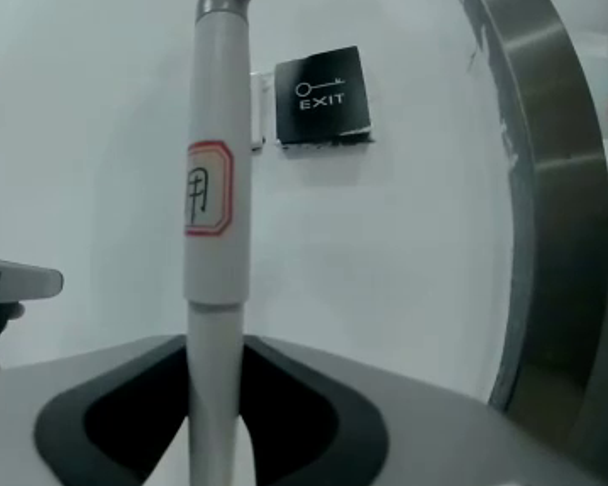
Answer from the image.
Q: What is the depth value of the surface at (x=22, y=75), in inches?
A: ~14.9 in
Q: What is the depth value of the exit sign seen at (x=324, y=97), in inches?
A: ~8.5 in
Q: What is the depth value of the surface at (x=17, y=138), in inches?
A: ~15.9 in
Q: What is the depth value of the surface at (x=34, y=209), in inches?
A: ~14.8 in
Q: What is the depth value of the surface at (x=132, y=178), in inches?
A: ~11.4 in
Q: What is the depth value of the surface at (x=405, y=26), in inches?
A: ~7.9 in
